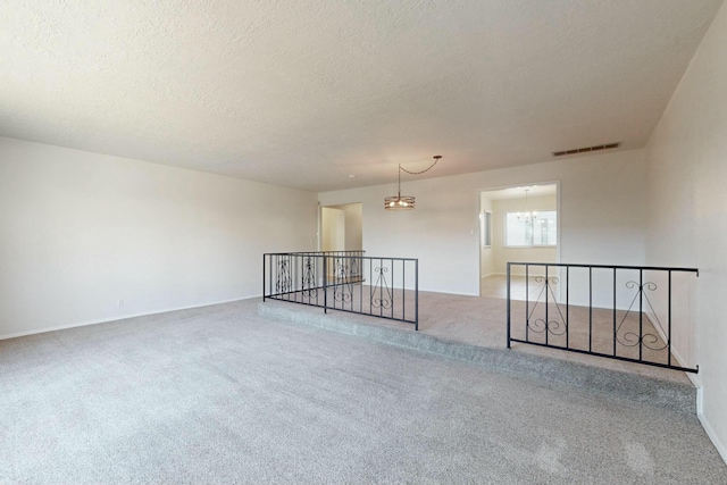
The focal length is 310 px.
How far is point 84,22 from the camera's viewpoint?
195cm

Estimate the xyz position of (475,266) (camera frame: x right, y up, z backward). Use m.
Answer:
(2.22, -0.47, -6.07)

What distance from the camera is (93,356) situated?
345 centimetres

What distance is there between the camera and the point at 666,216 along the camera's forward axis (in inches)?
131

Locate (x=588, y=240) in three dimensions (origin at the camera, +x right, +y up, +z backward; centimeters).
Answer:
(372, 4, -504)

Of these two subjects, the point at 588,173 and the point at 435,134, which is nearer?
the point at 435,134

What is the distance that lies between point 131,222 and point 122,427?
4.08 m

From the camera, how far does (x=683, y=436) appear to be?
2.00m

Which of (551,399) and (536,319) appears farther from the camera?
(536,319)

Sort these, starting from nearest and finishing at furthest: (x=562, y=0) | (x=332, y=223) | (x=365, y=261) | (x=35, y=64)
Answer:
(x=562, y=0) < (x=35, y=64) < (x=365, y=261) < (x=332, y=223)

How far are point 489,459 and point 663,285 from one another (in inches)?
127

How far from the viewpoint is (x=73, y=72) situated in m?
2.51

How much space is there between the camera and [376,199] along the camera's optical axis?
750 cm

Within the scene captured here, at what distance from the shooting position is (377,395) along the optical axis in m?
2.55

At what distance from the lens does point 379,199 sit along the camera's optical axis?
24.4ft

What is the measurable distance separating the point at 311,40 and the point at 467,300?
15.7ft

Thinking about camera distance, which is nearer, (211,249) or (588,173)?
(588,173)

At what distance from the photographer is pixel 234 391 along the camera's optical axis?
2645mm

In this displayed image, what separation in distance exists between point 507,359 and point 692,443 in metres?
1.29

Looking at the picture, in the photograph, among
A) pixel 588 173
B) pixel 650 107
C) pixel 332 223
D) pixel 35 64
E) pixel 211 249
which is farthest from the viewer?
pixel 332 223

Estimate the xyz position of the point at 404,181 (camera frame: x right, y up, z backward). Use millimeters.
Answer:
(936, 1385, -6895)

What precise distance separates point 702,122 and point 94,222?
7.17m

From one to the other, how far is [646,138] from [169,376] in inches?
253
